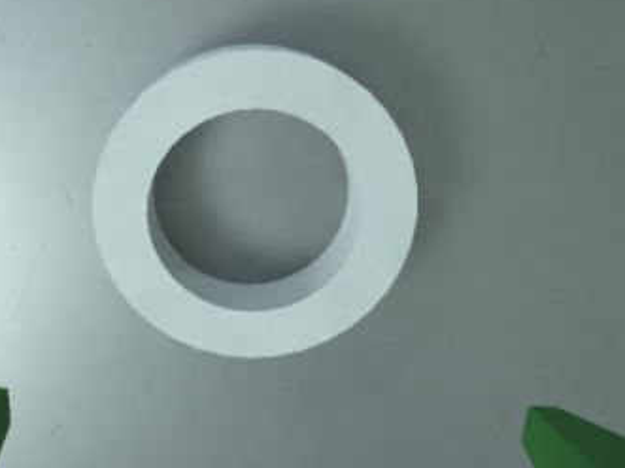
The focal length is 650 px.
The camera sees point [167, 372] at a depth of 0.275 metres.
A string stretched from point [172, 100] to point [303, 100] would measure 0.044 metres.
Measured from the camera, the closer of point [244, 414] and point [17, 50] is point [17, 50].
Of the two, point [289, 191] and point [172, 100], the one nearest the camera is point [172, 100].
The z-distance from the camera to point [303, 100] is 0.219 metres.
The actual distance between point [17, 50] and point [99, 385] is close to 0.144 metres.
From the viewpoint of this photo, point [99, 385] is 0.273 metres away.
